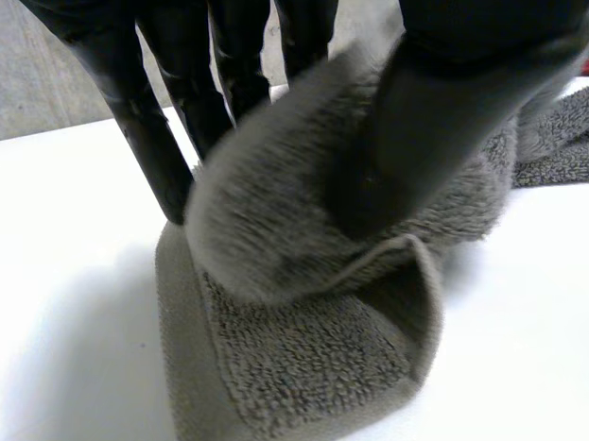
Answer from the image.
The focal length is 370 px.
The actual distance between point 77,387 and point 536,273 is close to 12 in.
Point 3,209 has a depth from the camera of 14 in.
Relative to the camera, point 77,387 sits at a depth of 8 in.
